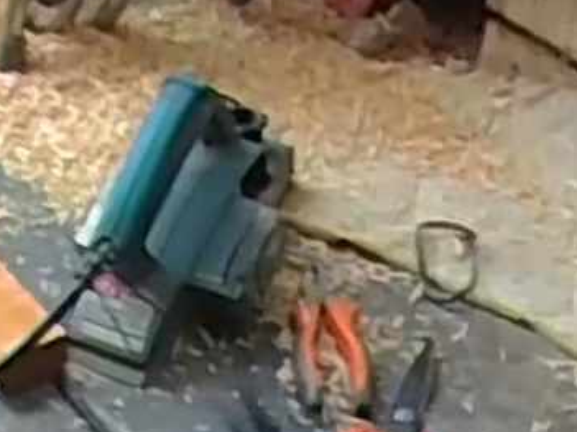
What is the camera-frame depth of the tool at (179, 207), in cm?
94.2
